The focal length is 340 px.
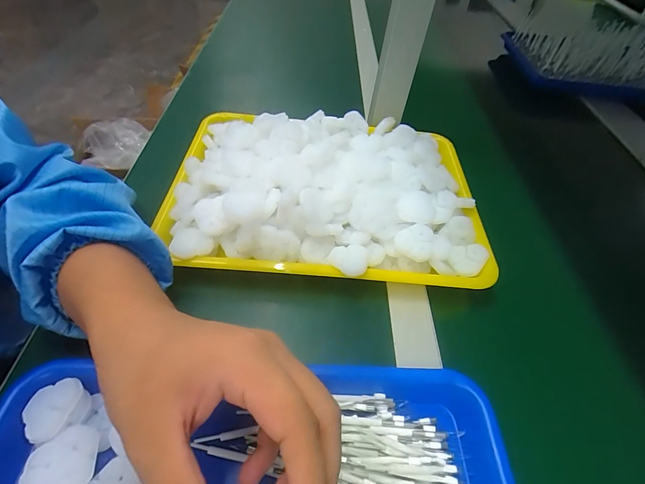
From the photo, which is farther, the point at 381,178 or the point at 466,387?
the point at 381,178

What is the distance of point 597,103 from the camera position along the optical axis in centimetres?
69.7

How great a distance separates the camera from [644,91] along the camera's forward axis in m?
0.676

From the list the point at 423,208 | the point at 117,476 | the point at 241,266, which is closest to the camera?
the point at 117,476

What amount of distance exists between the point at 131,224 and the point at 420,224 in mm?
248

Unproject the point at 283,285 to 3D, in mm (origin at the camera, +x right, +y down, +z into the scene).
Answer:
(-37, 41, 314)

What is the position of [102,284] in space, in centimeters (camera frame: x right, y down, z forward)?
(-13.7, 2.6, 21.0)

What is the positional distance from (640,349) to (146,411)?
4.119ft

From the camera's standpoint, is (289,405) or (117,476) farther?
(117,476)

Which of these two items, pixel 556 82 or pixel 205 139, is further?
pixel 556 82

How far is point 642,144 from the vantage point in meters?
0.756

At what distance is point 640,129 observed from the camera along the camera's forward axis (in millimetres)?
732

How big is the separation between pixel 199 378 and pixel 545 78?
806 millimetres

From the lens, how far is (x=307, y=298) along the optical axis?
315 millimetres

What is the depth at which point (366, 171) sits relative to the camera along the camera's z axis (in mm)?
352

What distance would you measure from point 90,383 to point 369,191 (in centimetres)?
28.0

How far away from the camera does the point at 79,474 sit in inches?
7.77

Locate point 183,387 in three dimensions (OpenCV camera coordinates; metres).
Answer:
(-0.066, 0.069, 0.159)

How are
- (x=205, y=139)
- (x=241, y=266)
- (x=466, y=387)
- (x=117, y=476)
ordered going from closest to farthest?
1. (x=117, y=476)
2. (x=466, y=387)
3. (x=241, y=266)
4. (x=205, y=139)

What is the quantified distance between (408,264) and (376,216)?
5.7 centimetres

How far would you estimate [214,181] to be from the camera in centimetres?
34.9

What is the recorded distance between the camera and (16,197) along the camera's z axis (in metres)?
0.231

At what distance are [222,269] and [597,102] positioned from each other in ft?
2.722
